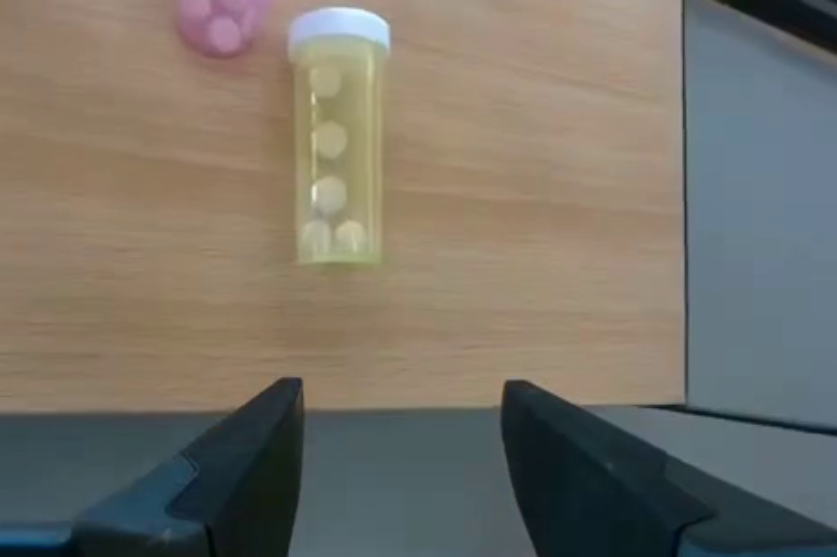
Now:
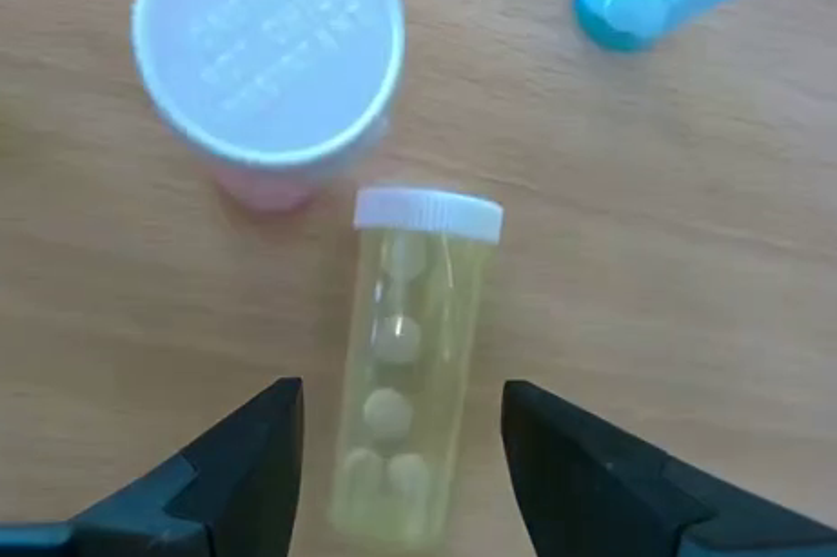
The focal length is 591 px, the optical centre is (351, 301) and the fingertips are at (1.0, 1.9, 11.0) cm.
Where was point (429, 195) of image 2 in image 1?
[341, 12]
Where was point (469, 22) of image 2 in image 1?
out of view
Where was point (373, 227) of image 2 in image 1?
[302, 51]
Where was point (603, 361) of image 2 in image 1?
[472, 160]
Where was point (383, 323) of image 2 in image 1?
[319, 128]
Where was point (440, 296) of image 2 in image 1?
[356, 103]
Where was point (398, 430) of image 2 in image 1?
[339, 204]
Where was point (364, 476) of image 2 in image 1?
[318, 238]
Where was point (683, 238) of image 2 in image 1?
[512, 74]
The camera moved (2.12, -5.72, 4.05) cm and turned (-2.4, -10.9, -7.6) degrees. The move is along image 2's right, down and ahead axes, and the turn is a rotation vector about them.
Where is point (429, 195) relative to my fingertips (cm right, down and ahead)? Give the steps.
Match in image 1: (341, 12)
Lens distortion: small
With the camera's turn undone = (341, 12) rotated by (2.4, 10.9, 7.6) degrees = (497, -17)
Parallax in y = -17 - 195 = -212 px
Pixels from centre = -17 - 301 = -318 px
Depth = (focal length * move down - pixels from centre * move ahead) / parallax = (591 * (-5.72) - (-318) * 4.05) / (-212) = (-3380.52 - (-1287.9)) / (-212) = -2092.62 / (-212) = 9.9 cm
Right of the camera = (x - centre x) * depth / focal length = (429 - 351) * 9.9 / 591 = 1.3 cm
Down from the camera = (y - centre y) * depth / focal length = (195 - 301) * 9.9 / 591 = -1.8 cm
From the fingertips = (right, down, depth) - fingertips = (1.3, -1.8, 9.9) - (1.0, 1.9, 11.0) = (0.3, -3.7, -1.1) cm
If I closed now, would that point be between the fingertips? no
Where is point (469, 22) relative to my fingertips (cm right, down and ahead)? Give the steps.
Match in image 1: out of view, so can't triangulate
Depth: about 12.2 cm
Right of the camera = (x - centre x) * depth / focal length = (469 - 351) * 12.2 / 591 = 2.4 cm
Down from the camera = (y - centre y) * depth / focal length = (22 - 301) * 12.2 / 591 = -5.8 cm
From the fingertips = (right, down, depth) - fingertips = (2.4, -5.8, 12.2) - (1.0, 1.9, 11.0) = (1.4, -7.7, 1.2) cm
If I closed now, would that point be between the fingertips? no
